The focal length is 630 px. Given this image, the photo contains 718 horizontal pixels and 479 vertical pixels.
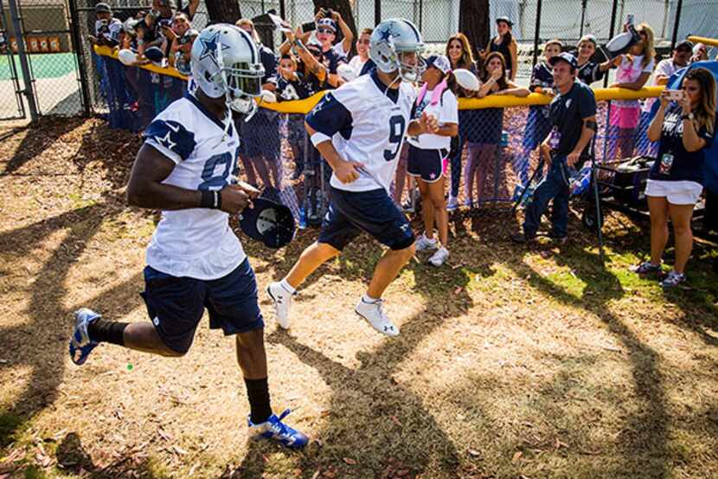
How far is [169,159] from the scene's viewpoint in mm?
2988

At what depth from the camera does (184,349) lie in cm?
351

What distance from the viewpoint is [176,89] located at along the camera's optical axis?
904cm

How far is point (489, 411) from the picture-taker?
4.00 meters

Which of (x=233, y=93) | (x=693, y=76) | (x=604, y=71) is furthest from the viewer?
(x=604, y=71)

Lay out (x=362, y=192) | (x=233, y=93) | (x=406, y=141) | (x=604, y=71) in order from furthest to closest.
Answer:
(x=604, y=71), (x=406, y=141), (x=362, y=192), (x=233, y=93)

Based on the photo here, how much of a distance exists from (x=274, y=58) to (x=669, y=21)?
18560mm

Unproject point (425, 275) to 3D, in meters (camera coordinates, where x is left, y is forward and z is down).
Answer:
(-0.64, 6.09, 0.35)

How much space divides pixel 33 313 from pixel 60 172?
4414mm

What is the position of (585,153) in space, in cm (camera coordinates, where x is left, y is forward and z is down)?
(-236, 659, -89)

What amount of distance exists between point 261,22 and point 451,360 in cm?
886

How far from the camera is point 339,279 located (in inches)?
236

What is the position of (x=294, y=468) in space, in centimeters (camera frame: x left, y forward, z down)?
(36, 353, 127)

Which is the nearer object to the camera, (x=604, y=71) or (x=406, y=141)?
(x=406, y=141)

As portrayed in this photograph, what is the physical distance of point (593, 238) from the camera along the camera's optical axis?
7.02 metres

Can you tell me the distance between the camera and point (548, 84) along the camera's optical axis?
8195 mm

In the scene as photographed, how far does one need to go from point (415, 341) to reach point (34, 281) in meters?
3.58

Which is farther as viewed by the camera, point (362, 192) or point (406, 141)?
point (406, 141)

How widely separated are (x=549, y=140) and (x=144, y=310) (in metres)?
4.41

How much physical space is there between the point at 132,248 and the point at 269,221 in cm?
356

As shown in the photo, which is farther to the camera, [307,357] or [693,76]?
[693,76]

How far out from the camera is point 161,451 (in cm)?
365

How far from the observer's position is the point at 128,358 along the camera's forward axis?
15.0 ft
